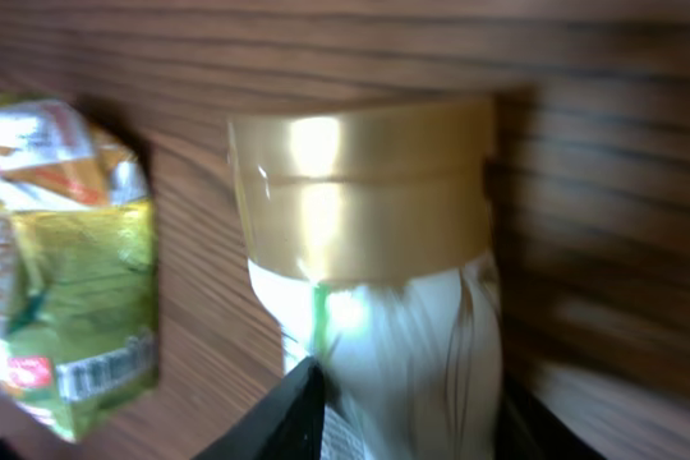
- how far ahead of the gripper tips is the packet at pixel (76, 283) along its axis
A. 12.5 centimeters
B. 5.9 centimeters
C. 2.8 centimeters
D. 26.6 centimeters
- B
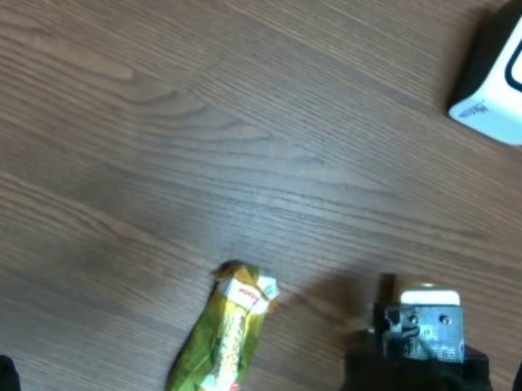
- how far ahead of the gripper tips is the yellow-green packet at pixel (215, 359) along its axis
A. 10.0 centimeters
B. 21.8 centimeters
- B
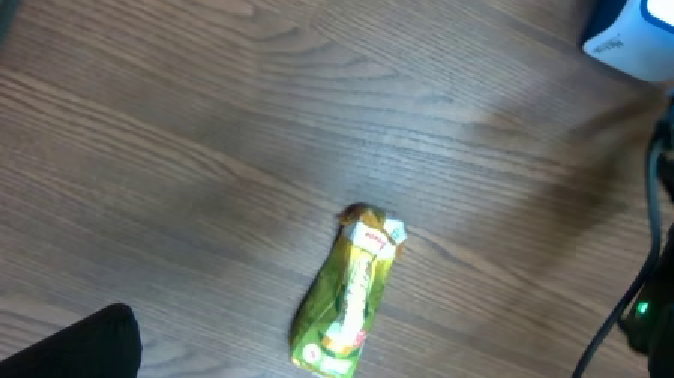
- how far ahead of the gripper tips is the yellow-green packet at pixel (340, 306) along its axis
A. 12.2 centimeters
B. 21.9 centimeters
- B
